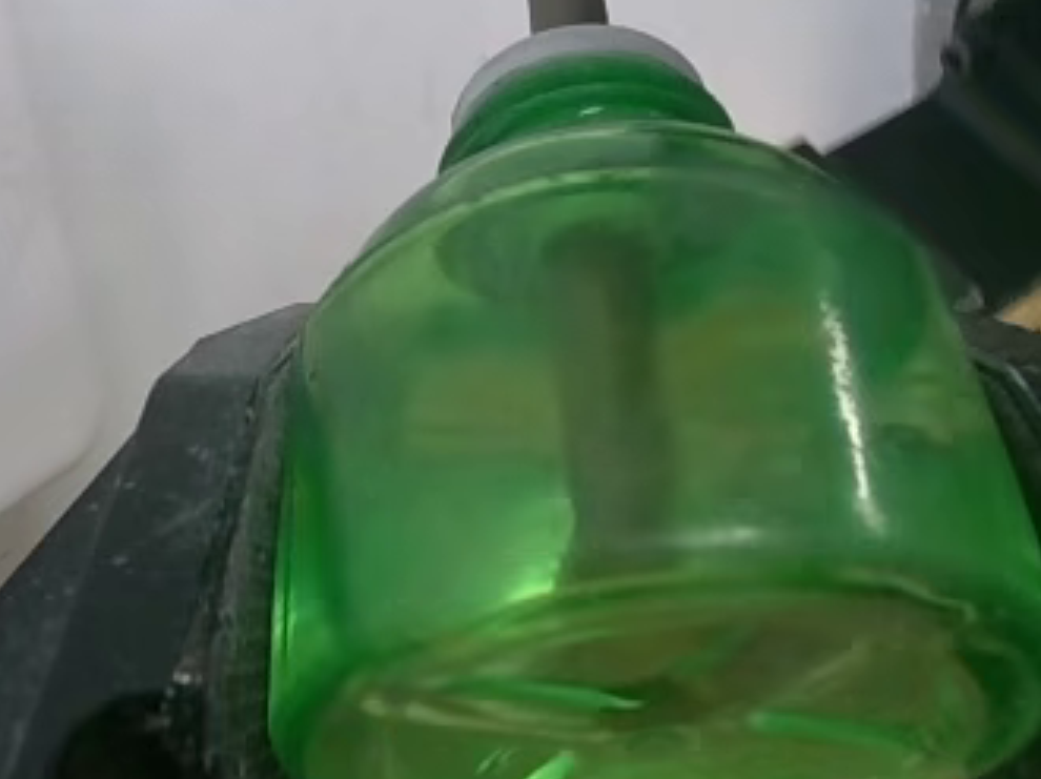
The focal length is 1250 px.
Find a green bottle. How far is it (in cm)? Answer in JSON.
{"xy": [664, 562], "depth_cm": 5.8}
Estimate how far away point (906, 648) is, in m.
0.063
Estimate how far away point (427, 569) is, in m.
0.061
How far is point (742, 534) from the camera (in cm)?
5.9
